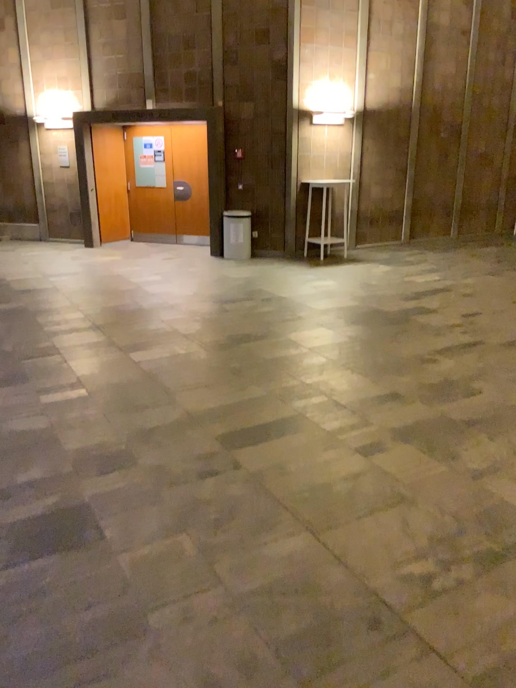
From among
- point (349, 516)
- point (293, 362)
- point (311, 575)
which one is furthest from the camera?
point (293, 362)

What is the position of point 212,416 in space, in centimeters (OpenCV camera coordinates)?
(-27, 48, 344)

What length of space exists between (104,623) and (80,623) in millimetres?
81

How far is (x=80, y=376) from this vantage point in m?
4.04

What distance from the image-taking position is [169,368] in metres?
4.19

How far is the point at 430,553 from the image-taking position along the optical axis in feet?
7.38

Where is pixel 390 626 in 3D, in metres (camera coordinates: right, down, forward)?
(0.44, 0.97, 1.90)

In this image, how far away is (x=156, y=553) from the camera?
88.5 inches

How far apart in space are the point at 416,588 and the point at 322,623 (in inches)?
15.5

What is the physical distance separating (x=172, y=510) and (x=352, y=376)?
1923 mm

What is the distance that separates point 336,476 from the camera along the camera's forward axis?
9.18ft

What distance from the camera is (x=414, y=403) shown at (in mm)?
3617

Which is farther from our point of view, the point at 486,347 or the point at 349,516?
the point at 486,347

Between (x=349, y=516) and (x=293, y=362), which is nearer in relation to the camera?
(x=349, y=516)

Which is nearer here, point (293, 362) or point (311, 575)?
point (311, 575)

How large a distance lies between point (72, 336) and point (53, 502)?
253 centimetres

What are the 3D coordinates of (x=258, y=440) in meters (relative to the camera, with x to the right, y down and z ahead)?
(0.01, 0.57, 3.14)

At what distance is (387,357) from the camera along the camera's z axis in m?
4.41

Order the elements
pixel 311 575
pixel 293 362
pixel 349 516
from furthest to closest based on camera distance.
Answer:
1. pixel 293 362
2. pixel 349 516
3. pixel 311 575

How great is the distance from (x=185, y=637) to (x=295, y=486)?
0.98 metres

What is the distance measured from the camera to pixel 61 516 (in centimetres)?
249

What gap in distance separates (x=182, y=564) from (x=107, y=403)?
1627 millimetres

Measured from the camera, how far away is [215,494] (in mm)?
2641
